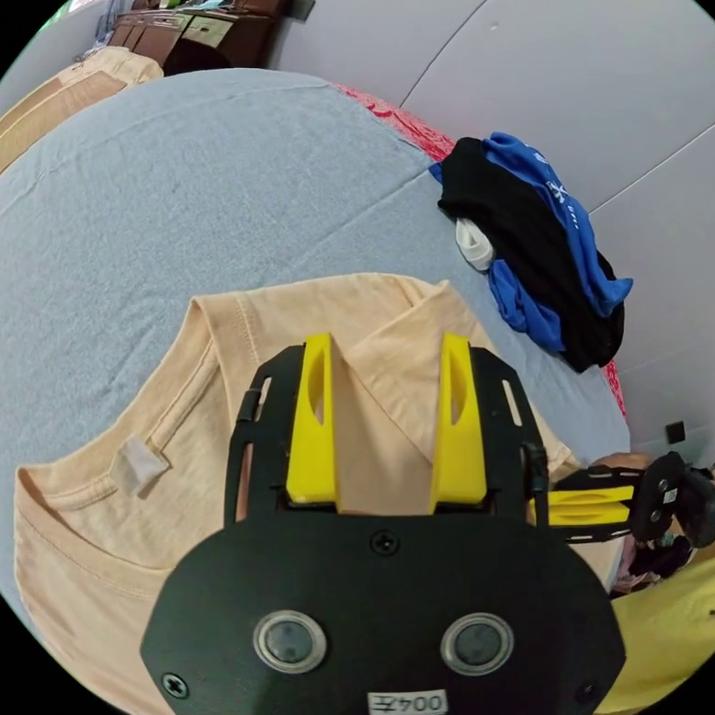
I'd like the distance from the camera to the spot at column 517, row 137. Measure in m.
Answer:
approximately 0.471m
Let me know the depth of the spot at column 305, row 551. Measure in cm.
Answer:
approximately 4.7cm
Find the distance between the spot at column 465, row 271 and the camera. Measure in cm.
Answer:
approximately 32.9cm
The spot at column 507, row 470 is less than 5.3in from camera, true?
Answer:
yes
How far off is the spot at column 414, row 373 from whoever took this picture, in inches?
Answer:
approximately 9.1in
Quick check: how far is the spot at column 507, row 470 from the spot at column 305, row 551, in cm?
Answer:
approximately 5.9cm
